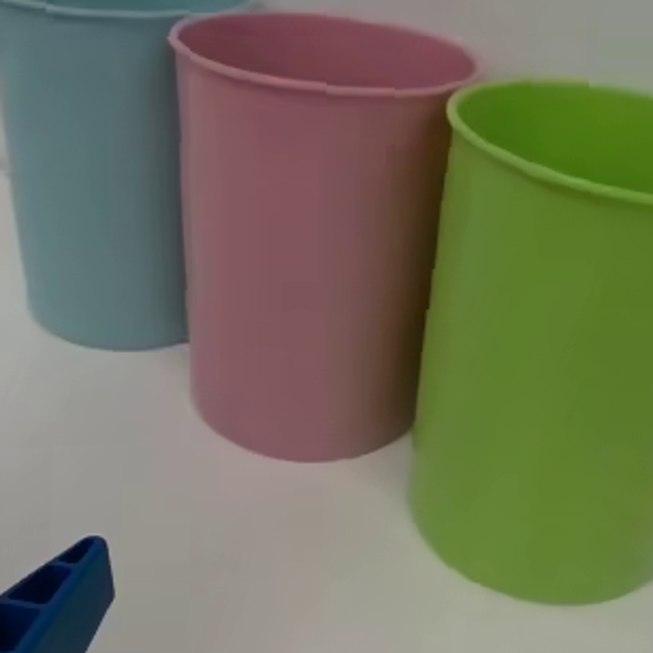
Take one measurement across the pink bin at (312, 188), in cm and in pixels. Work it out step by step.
True size ≈ 26.8 cm
Opposite edges: (324, 16), (324, 459)
Size in the image = 459 − 16 = 443 px
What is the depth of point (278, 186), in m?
0.404
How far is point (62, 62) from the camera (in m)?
0.462
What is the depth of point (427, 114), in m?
0.399
